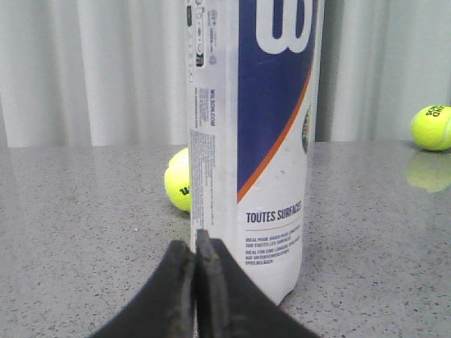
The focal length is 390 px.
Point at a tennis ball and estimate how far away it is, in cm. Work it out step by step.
Location: (432, 121)
Edges: (431, 105), (431, 150)
Size in the image = 150 - 105 = 45 px
True size ~ 6.3 cm
Distance = focal length * true size / size in the image = 390 * 6.3 / 45 = 54.6 cm
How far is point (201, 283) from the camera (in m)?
0.107
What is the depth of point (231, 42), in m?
0.196
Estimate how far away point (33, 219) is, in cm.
39.9
